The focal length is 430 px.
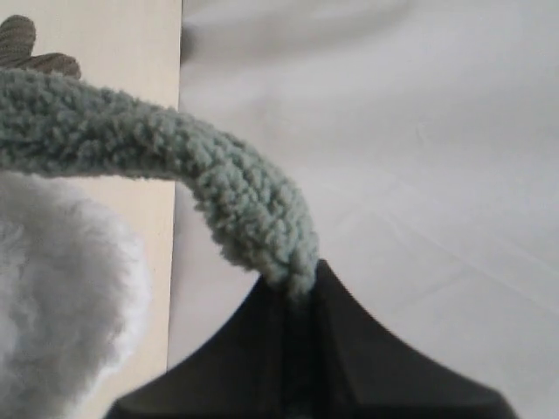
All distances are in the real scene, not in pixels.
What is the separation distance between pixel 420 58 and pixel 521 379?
0.286 m

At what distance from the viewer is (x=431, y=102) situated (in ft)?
1.289

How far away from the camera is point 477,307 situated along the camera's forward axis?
370 millimetres

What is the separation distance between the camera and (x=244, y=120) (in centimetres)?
47.0

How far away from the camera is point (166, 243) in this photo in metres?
0.484

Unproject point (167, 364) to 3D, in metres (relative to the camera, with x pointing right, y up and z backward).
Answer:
(-0.126, -0.195, -0.491)

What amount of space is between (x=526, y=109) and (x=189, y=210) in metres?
0.348

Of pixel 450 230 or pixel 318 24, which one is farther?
pixel 318 24

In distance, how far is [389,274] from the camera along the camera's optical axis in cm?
40.0

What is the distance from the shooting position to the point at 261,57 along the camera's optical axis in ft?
1.523

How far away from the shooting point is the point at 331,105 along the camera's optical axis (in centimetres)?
43.0

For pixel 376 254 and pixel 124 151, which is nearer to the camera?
pixel 124 151

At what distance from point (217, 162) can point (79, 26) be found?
338 mm

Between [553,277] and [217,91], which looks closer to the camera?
[553,277]

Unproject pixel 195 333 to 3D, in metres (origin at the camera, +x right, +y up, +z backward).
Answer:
(-0.093, -0.159, -0.484)

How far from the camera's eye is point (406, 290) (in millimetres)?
394

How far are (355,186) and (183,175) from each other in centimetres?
33.4
